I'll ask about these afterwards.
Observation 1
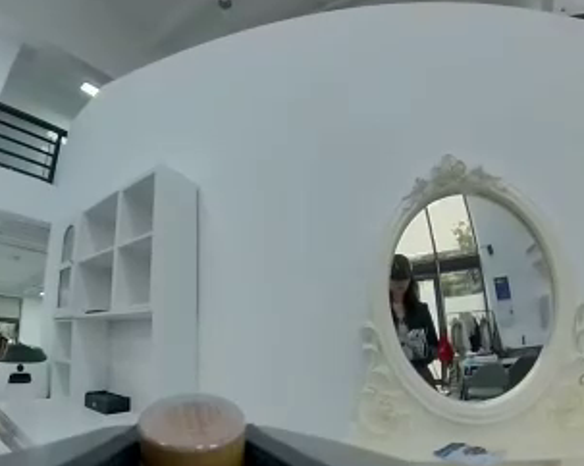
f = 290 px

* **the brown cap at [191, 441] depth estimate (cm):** 7.0
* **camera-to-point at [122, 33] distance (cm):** 346.2
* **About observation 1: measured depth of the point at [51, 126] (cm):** 270.0
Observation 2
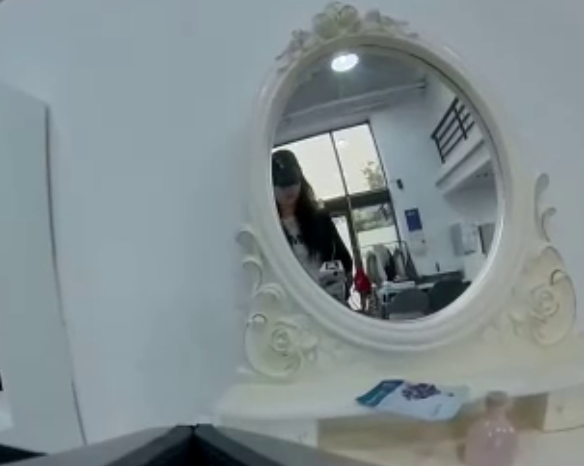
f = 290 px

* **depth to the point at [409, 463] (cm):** 36.8
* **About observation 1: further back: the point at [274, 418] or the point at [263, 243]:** point at [263, 243]
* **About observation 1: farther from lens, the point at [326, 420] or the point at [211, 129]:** point at [211, 129]
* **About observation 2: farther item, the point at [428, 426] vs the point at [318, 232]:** point at [318, 232]
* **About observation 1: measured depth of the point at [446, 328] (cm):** 80.1
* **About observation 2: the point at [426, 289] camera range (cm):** 58.2
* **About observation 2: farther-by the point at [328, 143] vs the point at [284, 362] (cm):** 10.4
